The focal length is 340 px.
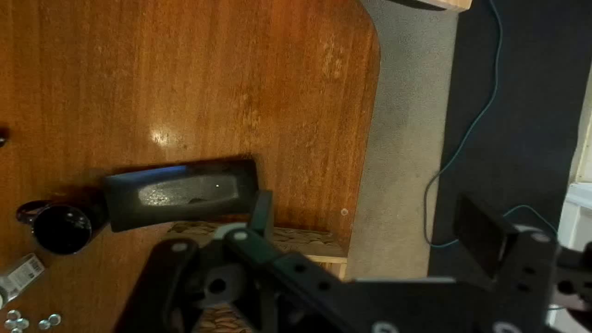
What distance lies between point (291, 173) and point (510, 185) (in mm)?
1384

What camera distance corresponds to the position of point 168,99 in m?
0.583

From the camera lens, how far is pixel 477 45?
4.677ft

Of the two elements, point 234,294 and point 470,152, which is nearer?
point 234,294

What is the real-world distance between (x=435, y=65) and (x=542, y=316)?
1.511 m

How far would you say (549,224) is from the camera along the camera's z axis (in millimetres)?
1672

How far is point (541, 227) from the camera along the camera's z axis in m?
1.666

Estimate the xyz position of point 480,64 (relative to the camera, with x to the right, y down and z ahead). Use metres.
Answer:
(0.775, -0.440, 1.445)

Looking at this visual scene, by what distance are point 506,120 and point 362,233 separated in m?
0.815

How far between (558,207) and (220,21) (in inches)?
72.06

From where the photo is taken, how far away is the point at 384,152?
4.792ft

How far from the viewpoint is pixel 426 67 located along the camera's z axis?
4.634 ft

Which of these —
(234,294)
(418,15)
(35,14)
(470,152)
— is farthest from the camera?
(470,152)

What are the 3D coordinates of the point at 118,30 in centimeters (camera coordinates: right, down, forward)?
(-29.1, -22.2, 54.9)

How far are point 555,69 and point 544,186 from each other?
1.778 feet

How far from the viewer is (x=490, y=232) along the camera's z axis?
130 millimetres

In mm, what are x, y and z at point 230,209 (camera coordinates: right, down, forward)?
(-121, 74, 605)

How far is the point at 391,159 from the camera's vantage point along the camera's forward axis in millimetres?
1473

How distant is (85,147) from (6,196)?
0.155 metres

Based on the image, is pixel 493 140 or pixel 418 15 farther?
pixel 493 140

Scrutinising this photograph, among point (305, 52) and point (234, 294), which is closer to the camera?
point (234, 294)

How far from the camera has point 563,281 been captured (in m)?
0.113

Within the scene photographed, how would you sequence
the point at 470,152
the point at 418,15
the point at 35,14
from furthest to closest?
the point at 470,152 → the point at 418,15 → the point at 35,14
